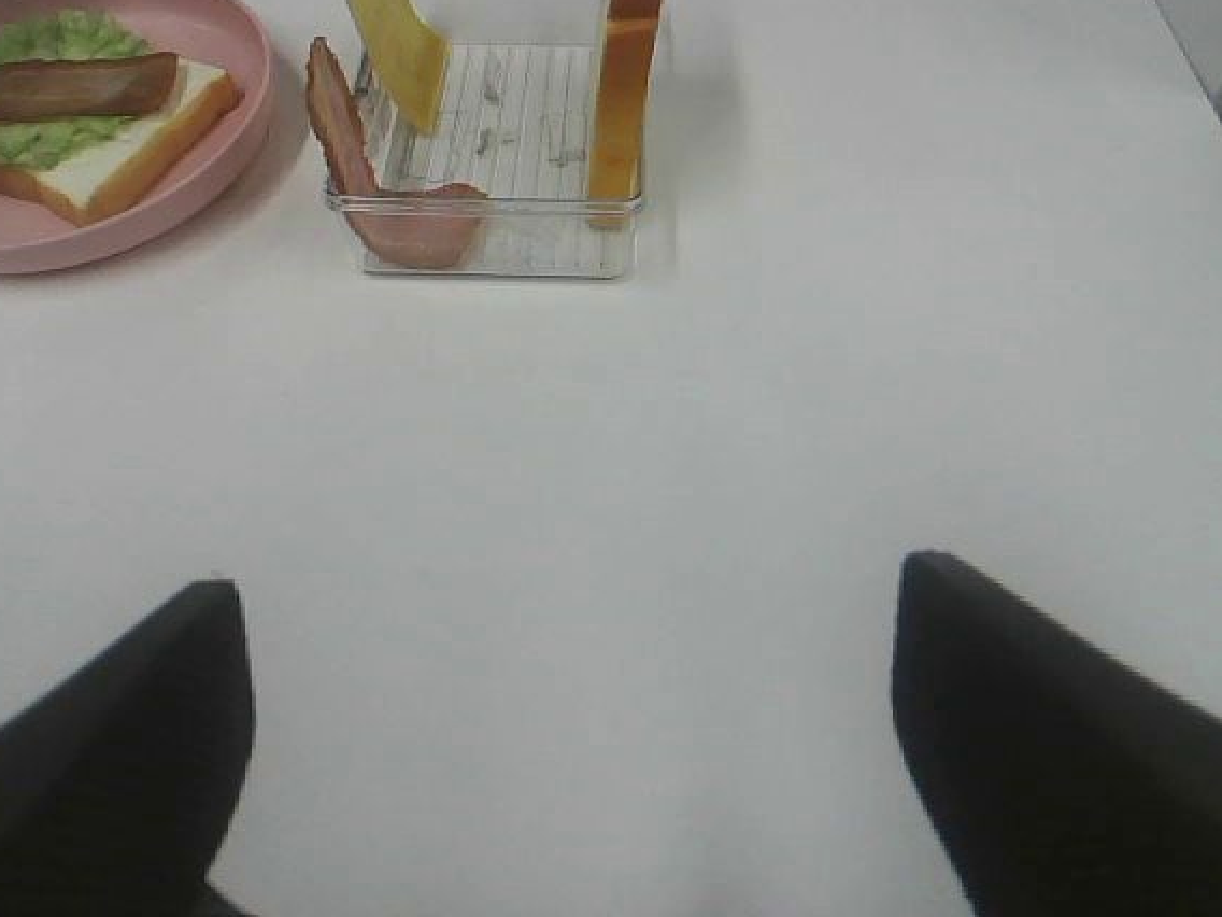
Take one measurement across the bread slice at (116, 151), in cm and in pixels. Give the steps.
Actual size ≈ 11.1 cm
Endpoints: (21, 197), (238, 93)
Apparent size = sqrt((238 - 21)^2 + (197 - 93)^2) = 241 px
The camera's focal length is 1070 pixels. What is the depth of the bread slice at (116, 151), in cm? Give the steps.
Distance from the camera = focal length * actual size / apparent size = 1070 * 11.1 / 241 = 49.3 cm
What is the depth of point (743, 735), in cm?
34.1
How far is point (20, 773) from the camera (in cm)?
8.0
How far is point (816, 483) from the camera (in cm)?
40.0
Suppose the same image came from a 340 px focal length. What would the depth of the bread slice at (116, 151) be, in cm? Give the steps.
Distance from the camera = focal length * actual size / apparent size = 340 * 11.1 / 241 = 15.7 cm
